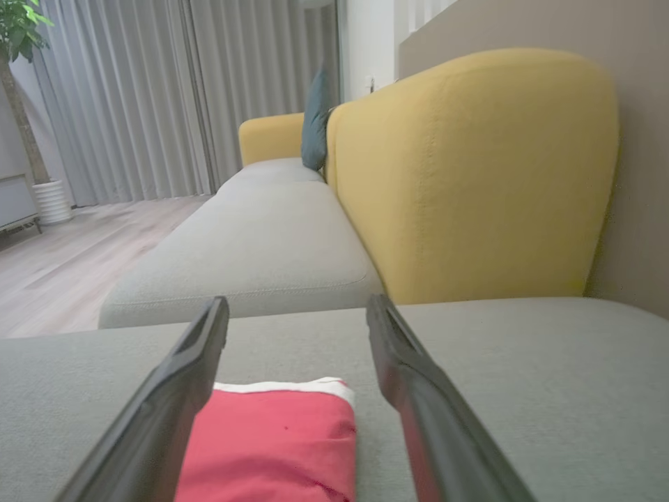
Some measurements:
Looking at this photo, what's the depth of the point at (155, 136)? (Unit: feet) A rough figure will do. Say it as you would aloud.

eleven feet

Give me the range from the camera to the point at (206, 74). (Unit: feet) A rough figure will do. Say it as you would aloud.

eleven feet

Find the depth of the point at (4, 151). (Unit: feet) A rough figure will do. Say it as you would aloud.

nine feet

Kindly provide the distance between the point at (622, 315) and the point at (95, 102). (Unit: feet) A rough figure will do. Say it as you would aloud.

fourteen feet

